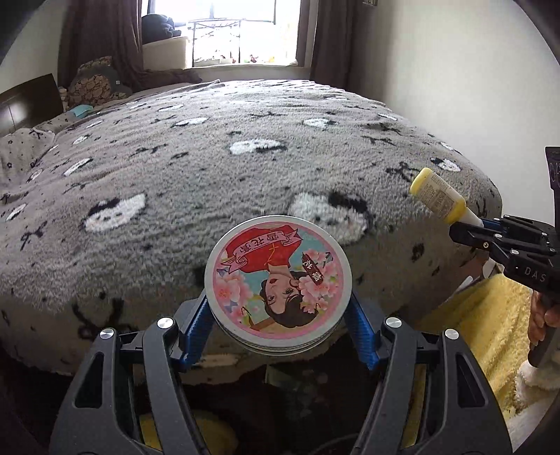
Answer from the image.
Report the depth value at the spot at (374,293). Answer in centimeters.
The depth is 23.3 cm.
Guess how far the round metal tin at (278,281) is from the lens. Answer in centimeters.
It's 9.0 cm away.
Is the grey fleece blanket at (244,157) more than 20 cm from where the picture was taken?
Yes.
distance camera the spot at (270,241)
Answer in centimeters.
Depth: 10.2 cm.
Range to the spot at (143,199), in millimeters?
Around 222 mm.
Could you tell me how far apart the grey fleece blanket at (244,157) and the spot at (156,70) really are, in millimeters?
1676 mm or so.
